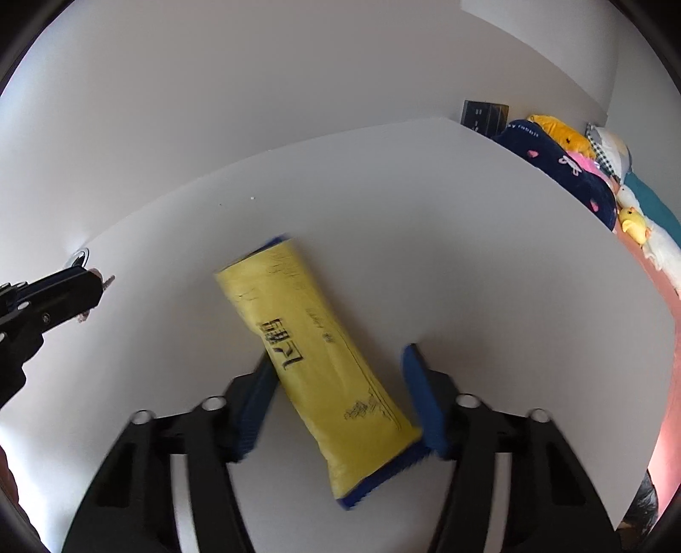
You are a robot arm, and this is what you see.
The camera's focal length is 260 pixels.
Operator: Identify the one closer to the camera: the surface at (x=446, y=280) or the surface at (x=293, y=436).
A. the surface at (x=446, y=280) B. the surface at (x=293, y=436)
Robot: B
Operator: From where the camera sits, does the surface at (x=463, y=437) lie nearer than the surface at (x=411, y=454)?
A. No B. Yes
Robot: B
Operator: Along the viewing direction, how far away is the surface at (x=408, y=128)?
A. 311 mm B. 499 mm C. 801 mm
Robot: A
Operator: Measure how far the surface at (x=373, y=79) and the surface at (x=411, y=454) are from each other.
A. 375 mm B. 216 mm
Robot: A
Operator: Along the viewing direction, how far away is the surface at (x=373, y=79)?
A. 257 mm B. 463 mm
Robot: A
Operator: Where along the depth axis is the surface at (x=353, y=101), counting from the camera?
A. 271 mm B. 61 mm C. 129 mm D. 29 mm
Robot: A
